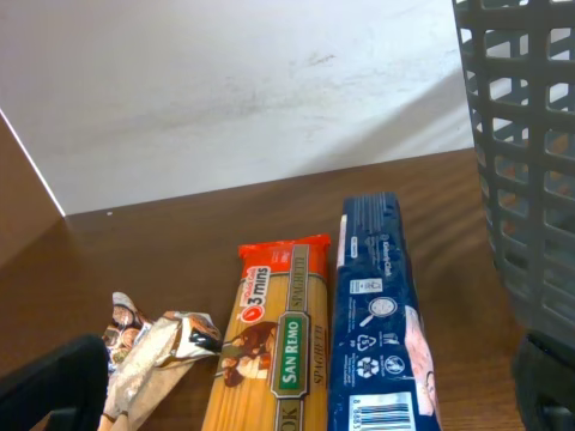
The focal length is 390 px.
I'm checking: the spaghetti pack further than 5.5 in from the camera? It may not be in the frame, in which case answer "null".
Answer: Yes
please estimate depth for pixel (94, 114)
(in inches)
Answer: 25.4 in
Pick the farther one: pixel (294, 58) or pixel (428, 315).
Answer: Pixel (294, 58)
